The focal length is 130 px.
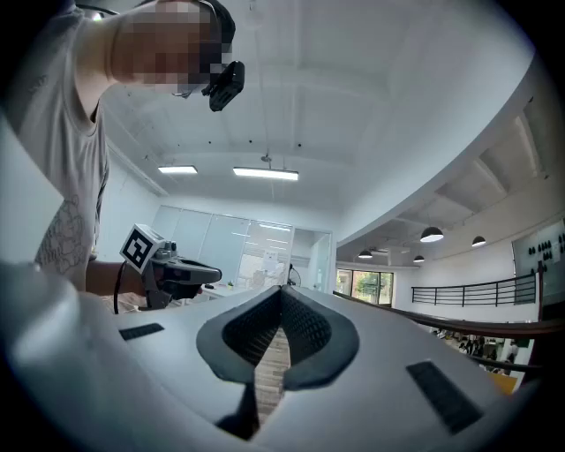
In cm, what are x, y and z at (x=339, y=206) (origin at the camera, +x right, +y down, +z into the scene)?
(140.6, -42.1, 317.8)

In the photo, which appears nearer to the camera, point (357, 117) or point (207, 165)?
point (357, 117)

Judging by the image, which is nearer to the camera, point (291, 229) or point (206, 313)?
point (206, 313)

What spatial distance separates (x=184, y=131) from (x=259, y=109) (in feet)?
6.079

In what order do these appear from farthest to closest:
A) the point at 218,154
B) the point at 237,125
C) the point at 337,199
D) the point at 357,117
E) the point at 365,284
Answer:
the point at 365,284, the point at 337,199, the point at 218,154, the point at 237,125, the point at 357,117

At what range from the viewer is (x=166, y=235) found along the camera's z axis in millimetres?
2952

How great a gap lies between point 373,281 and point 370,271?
566 mm

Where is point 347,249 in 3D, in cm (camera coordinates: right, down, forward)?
(236.5, 97.6, 459.7)

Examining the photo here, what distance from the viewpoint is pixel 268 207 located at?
320.1 cm

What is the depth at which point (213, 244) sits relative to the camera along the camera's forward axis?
9.497 feet

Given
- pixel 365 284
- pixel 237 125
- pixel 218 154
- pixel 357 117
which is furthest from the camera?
pixel 365 284

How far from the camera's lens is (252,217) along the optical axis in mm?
3119

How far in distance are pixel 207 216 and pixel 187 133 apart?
205.6 cm

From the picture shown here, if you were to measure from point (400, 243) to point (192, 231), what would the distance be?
6781 millimetres

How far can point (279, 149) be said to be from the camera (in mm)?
2552

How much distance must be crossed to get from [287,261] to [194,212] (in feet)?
8.973

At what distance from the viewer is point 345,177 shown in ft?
9.252

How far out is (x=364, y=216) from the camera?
1.945 meters

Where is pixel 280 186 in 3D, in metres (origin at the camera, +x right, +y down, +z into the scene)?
(-0.071, -0.892, 3.216)

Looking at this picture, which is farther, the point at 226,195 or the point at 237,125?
the point at 226,195

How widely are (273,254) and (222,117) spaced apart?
2.962 metres

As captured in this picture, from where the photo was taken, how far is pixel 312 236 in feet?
10.904

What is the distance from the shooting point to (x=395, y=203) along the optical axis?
1.253 metres
